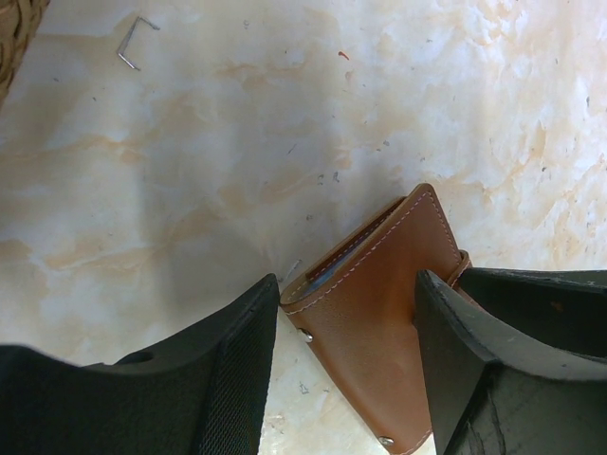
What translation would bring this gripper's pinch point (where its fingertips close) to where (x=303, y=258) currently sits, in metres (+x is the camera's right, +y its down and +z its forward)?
(-0.016, -0.007, 0.012)

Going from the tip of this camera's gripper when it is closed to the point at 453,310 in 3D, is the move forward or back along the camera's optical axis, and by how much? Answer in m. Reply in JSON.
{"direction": "back", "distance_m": 0.047}

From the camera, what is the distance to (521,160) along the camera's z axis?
215 millimetres

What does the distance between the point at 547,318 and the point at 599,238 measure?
17.9 cm

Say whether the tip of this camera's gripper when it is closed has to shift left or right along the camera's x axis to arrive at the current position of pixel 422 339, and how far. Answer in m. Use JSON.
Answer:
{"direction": "right", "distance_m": 0.022}

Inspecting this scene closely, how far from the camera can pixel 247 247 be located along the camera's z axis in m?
0.148

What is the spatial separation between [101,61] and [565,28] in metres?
0.237

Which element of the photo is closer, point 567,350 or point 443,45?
point 567,350

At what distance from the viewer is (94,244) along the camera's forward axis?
12.6 centimetres

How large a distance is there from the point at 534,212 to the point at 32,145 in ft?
0.778

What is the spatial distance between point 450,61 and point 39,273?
0.574 feet

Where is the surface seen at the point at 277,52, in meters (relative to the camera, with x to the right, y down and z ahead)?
(-0.009, -0.060, 0.142)

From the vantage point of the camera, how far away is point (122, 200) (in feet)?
0.419

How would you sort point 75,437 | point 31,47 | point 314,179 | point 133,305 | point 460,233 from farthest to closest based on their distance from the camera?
point 460,233 > point 314,179 > point 133,305 > point 31,47 > point 75,437

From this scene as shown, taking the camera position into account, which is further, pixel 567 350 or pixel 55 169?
pixel 567 350

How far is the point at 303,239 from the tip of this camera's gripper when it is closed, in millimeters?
24

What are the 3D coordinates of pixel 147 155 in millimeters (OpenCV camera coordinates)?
(-47, -22, 129)

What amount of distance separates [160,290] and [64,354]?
0.031 m

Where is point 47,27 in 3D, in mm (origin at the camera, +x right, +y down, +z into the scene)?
(-66, -52, 113)

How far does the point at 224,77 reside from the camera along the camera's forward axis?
0.444 feet

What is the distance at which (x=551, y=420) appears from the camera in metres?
0.050

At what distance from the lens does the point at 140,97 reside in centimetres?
12.5

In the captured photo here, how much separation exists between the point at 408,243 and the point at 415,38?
0.087 m

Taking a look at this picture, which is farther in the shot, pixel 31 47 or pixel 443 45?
pixel 443 45

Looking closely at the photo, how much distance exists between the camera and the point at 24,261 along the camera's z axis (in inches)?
4.68

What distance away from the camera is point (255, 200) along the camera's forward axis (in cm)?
14.7

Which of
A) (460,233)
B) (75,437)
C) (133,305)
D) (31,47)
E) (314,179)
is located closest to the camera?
(75,437)
